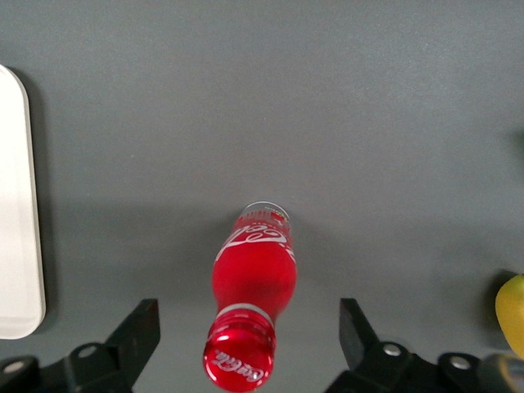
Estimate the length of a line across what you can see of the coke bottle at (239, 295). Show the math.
Real size ≈ 4.2 cm
Endpoints: (213, 292), (288, 302)
Size in the image = √((288 − 213)² + (302 − 292)²) = 76 px
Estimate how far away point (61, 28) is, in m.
0.274
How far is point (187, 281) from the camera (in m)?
0.311
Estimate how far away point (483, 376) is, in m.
0.083
